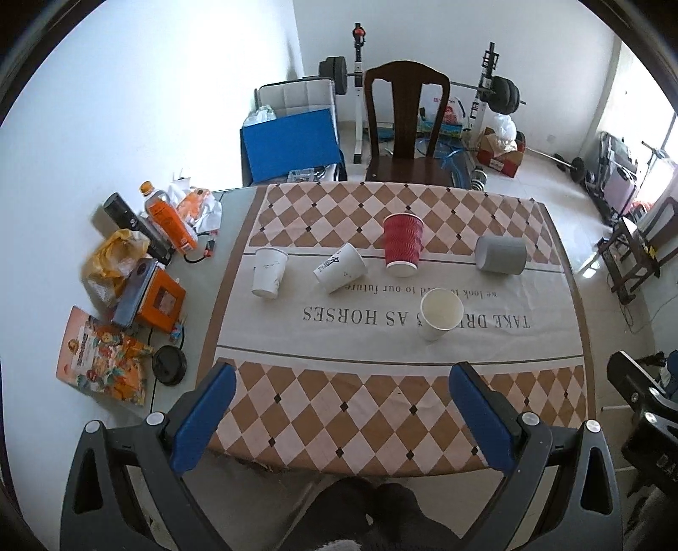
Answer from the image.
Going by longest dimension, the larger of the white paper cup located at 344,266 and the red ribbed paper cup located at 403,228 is the red ribbed paper cup.
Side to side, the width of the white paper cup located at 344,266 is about 6.0 cm.
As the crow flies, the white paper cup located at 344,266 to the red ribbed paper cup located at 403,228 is 14.3 cm.
